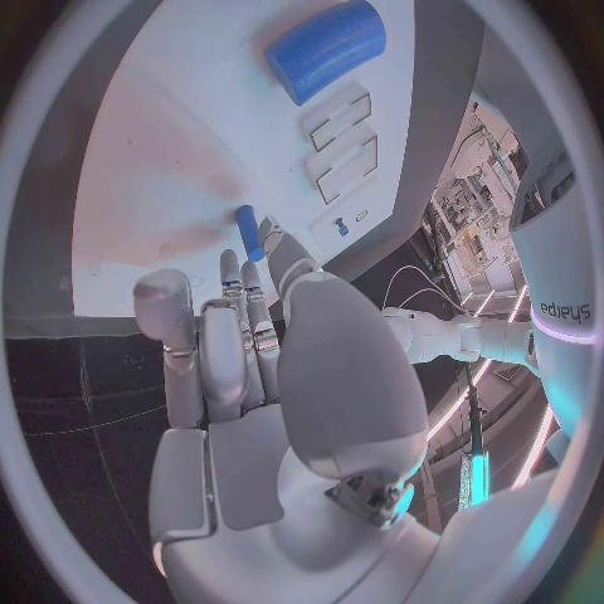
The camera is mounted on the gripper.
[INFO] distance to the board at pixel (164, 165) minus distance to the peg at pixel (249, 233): -51 mm.
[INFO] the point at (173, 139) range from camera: 69 mm.
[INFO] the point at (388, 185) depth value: 225 mm.
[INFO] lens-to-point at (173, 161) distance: 80 mm.
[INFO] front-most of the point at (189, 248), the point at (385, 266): The point at (189, 248).
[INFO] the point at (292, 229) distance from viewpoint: 214 mm.
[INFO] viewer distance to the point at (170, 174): 86 mm.
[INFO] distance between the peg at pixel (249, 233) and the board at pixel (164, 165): 77 mm.
